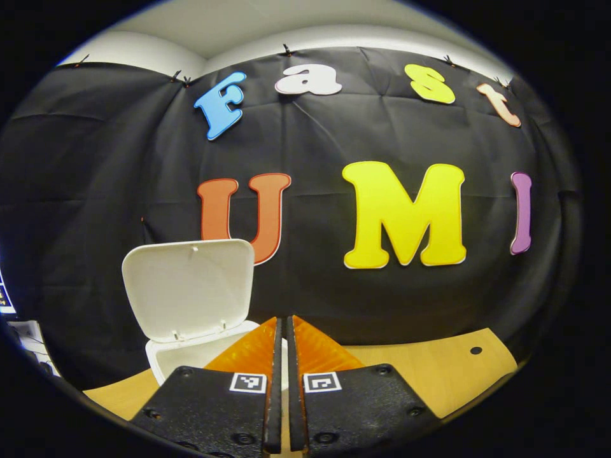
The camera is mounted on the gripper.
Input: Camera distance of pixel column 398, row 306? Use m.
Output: Somewhere near 0.474 meters.
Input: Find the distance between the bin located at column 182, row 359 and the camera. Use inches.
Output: Its depth is about 8.5 inches.
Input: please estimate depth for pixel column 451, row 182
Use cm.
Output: About 43.2 centimeters from the camera.
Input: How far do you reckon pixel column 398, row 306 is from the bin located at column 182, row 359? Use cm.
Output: Approximately 51.6 centimeters.
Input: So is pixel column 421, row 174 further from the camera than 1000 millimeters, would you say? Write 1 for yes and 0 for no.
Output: 0
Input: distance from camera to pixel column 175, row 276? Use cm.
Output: I'd say 22.6 centimeters.
